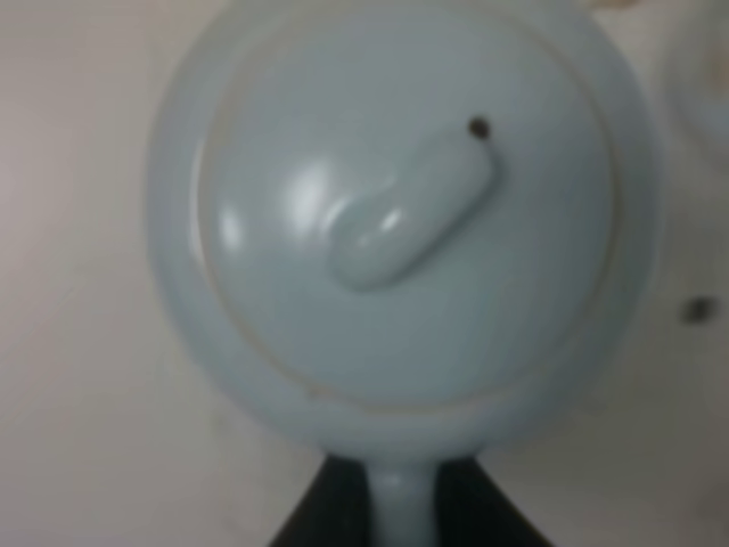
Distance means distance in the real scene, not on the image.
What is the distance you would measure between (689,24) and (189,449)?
0.19 metres

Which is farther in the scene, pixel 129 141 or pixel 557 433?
pixel 557 433

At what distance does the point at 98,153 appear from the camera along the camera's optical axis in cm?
18.9

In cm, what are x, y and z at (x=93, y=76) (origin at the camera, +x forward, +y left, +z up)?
(18.6, 7.3, 5.3)

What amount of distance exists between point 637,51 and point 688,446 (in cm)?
12.4

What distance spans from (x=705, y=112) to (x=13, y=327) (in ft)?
0.68

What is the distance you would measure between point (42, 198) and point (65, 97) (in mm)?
28

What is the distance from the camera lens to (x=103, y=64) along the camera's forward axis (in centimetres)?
18.6

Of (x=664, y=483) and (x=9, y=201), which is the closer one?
(x=9, y=201)

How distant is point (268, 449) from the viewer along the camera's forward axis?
8.17 inches

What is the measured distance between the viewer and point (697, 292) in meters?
0.21

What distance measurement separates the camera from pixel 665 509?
228 mm

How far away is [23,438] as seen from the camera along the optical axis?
19.9cm

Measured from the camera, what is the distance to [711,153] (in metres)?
0.21

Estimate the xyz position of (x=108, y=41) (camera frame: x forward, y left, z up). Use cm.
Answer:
(18.5, 6.8, 6.2)

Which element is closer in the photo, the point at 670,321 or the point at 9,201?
the point at 9,201

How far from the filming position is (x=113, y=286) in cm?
19.5

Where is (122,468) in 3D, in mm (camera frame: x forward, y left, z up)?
(204, 71, -56)

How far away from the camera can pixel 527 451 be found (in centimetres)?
21.8

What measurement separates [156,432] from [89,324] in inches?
1.45
